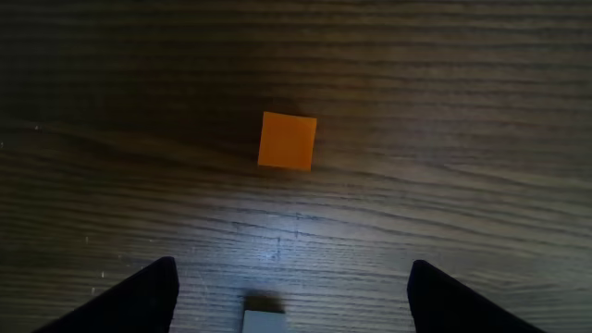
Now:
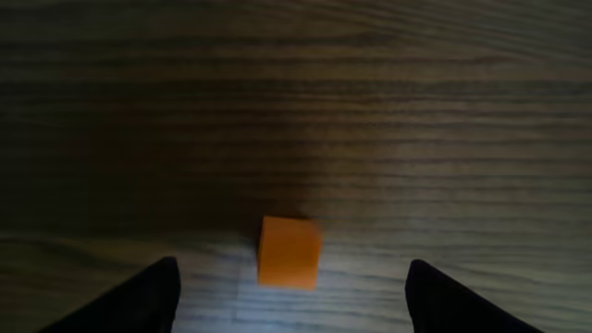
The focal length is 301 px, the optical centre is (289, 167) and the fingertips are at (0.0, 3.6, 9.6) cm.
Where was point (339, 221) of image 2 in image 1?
[334, 119]
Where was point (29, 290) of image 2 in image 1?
[60, 177]
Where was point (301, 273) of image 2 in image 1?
[296, 155]
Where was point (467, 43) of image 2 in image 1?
out of view
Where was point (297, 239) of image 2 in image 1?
[293, 123]
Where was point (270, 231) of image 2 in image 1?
[269, 121]
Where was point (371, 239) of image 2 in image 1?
[364, 138]
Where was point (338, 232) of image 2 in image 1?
[333, 131]
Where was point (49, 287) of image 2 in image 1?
[76, 174]
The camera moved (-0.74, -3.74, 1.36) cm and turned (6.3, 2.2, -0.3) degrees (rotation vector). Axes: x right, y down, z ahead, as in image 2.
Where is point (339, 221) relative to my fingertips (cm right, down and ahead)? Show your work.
Match in image 1: (334, 119)
Lens distortion: small
Without the rotation = (334, 119) rotated by (-6.3, -2.2, 0.3) degrees = (322, 153)
Shift in y = 153 - 221 = -68 px
Pixels from centre = 153 - 167 = -14 px
Depth = (focal length × move down - pixels from centre × move ahead) / shift = (301 × (-3.74) - (-14) × 1.36) / (-68) = (-1125.74 - (-19.04)) / (-68) = -1106.7 / (-68) = 16.3 cm
Right of the camera = (x - centre x) × depth / focal length = (339 - 289) × 16.3 / 301 = 2.7 cm
Down from the camera = (y - centre y) × depth / focal length = (221 - 167) × 16.3 / 301 = 2.9 cm
Offset = (right, down, depth) - fingertips = (2.7, 2.9, 16.3) - (0.0, 3.6, 9.6) = (2.7, -0.7, 6.7) cm
If I closed now, would that point be between the fingertips? no
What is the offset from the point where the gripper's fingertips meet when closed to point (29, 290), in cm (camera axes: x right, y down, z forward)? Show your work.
Match in image 1: (60, 177)
Lens distortion: small
Without the rotation = (60, 177) rotated by (-6.3, -2.2, 0.3) degrees = (39, 210)
Shift in y = 210 - 290 = -80 px
Pixels from centre = 210 - 167 = 43 px
Depth = (focal length × move down - pixels from centre × move ahead) / shift = (301 × (-3.74) - 43 × 1.36) / (-80) = (-1125.74 - 58.48) / (-80) = -1184.22 / (-80) = 14.8 cm
Right of the camera ≈ -12.9 cm
Down from the camera ≈ 6.2 cm
Offset = (right, down, depth) - fingertips = (-12.9, 6.2, 14.8) - (0.0, 3.6, 9.6) = (-12.9, 2.6, 5.2) cm
If I closed now, would that point be between the fingertips? no
